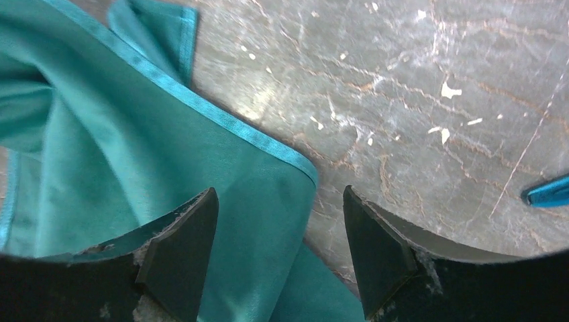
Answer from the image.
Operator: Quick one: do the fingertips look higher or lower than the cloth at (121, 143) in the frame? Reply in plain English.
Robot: The fingertips are lower in the frame.
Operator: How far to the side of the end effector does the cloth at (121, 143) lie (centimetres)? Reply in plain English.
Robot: Roughly 9.8 centimeters to the left for the cloth at (121, 143).
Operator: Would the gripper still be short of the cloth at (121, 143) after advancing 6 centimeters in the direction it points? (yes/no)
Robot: No.
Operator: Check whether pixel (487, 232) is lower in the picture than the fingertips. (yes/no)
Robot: Yes.
